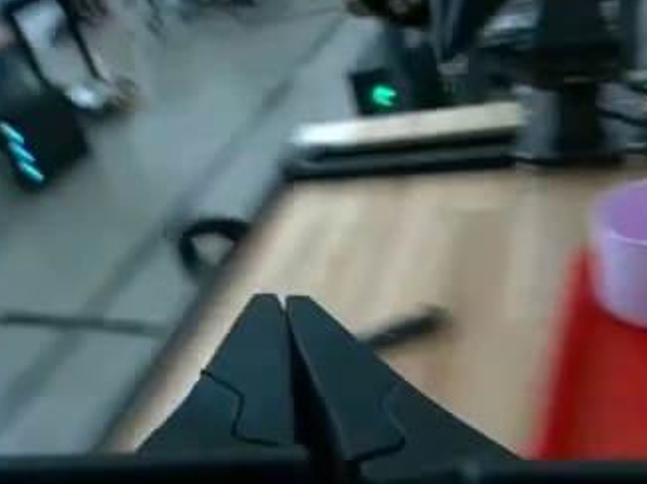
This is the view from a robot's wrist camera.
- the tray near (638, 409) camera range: 442 millimetres
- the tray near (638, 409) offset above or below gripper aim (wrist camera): down: 220 millimetres
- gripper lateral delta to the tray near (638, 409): right: 269 millimetres
